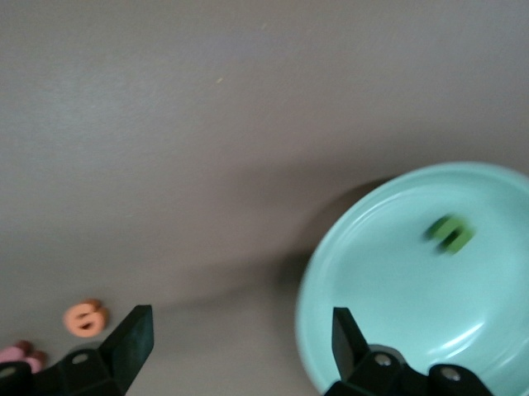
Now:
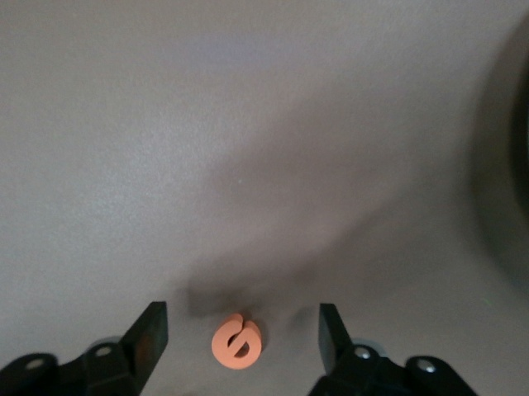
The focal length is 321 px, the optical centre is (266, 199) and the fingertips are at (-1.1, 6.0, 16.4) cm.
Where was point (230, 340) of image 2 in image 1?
[80, 315]
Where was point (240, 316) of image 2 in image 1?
[95, 303]
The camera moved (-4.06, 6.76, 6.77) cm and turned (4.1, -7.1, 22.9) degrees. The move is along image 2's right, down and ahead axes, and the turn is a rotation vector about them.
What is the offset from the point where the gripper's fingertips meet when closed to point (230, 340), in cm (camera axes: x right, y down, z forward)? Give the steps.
In image 1: (80, 315)
Lens distortion: small
Corrected for the turn = (80, 315) rotated by (-4.1, 7.1, -22.9) degrees = (185, 390)
Parallax in y = 390 - 340 = 50 px
Pixels from centre = 390 - 199 = 191 px
Depth = (focal length * move down - pixels from centre * move ahead) / parallax = (321 * 6.76 - 191 * 6.77) / 50 = (2169.96 - 1293.07) / 50 = 876.89 / 50 = 17.5 cm
Right of the camera = (x - centre x) * depth / focal length = (230 - 266) * 17.5 / 321 = -2.0 cm
Down from the camera = (y - centre y) * depth / focal length = (340 - 199) * 17.5 / 321 = 7.7 cm
From the fingertips = (right, down, depth) - fingertips = (-2.0, 7.7, 17.5) - (-1.1, 6.0, 16.4) = (-0.9, 1.7, 1.1) cm
Is that point where the fingertips would close? no
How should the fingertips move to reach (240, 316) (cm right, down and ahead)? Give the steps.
In image 1: (95, 303)
Lens distortion: small
Corrected for the turn = (95, 303) rotated by (-4.1, 7.1, -22.9) degrees = (194, 373)
Parallax in y = 373 - 316 = 57 px
Pixels from centre = 373 - 199 = 174 px
Depth = (focal length * move down - pixels from centre * move ahead) / parallax = (321 * 6.76 - 174 * 6.77) / 57 = (2169.96 - 1177.98) / 57 = 991.98 / 57 = 17.4 cm
Right of the camera = (x - centre x) * depth / focal length = (240 - 266) * 17.4 / 321 = -1.4 cm
Down from the camera = (y - centre y) * depth / focal length = (316 - 199) * 17.4 / 321 = 6.3 cm
From the fingertips = (right, down, depth) - fingertips = (-1.4, 6.3, 17.4) - (-1.1, 6.0, 16.4) = (-0.3, 0.3, 1.0) cm
Is that point where the fingertips would close? maybe
